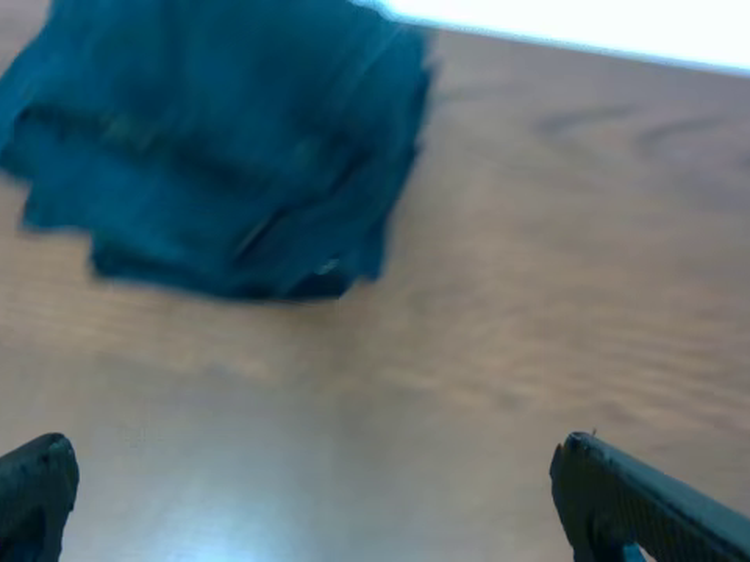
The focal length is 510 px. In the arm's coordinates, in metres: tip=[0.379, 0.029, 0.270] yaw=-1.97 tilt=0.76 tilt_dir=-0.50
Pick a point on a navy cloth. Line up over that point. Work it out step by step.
Navy cloth: pixel (200, 124)
Where the gripper would land: (277, 444)
Gap right in the picture ~ -0.064 m
Gap up in the picture ~ 0.218 m
Picture right, in the arm's axes = (cos(yaw), sin(yaw)) = (cos(-1.97), sin(-1.97)) = (-0.389, -0.921)
Picture up, in the arm's axes = (-sin(yaw), cos(yaw)) = (0.921, -0.389)
Move = gap right * picture right + gap up * picture up = -0.064 * (-0.389, -0.921) + 0.218 * (0.921, -0.389) = (0.226, -0.026) m
Target = tip + move = (0.379, 0.029) + (0.226, -0.026) = (0.605, 0.003) m
Length of the move = sqrt(0.226**2 + (-0.026)**2) = 0.227 m
Lined up before moving (within 0.02 m)? 0.227 >= 0.02, so no
